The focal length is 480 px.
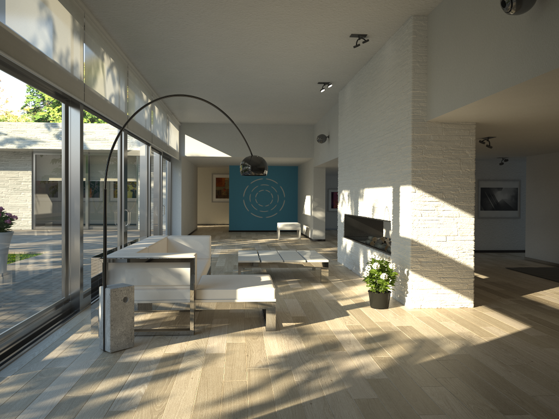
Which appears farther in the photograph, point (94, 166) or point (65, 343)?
point (94, 166)

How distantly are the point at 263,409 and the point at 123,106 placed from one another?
497 centimetres

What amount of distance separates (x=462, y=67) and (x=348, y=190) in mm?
3855

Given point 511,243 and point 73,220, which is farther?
point 511,243

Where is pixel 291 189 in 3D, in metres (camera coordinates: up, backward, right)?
(0.47, -16.14, 0.39)

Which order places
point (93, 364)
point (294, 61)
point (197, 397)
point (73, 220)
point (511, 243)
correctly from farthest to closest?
point (511, 243) → point (294, 61) → point (73, 220) → point (93, 364) → point (197, 397)

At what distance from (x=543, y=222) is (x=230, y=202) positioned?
9.71 meters

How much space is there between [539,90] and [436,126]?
1508 mm

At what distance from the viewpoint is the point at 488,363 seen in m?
3.39

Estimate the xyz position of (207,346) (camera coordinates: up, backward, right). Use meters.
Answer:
(-1.10, -3.72, -0.55)

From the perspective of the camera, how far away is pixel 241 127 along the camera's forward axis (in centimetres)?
1256

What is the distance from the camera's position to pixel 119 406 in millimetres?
2658

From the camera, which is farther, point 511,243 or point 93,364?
point 511,243

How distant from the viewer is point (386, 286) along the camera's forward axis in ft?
16.5

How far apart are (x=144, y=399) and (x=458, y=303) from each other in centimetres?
354

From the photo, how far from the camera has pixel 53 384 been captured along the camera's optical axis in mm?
2951

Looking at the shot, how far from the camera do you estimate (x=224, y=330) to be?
4168mm

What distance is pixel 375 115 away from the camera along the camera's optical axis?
637cm

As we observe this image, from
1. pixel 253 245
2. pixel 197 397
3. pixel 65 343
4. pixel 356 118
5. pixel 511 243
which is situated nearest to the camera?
pixel 197 397

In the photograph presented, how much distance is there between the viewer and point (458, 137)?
16.6 ft

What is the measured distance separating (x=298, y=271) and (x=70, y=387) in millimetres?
4835

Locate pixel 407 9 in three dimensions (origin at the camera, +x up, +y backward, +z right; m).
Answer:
(1.95, -4.87, 1.29)

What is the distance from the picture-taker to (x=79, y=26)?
4.70 meters
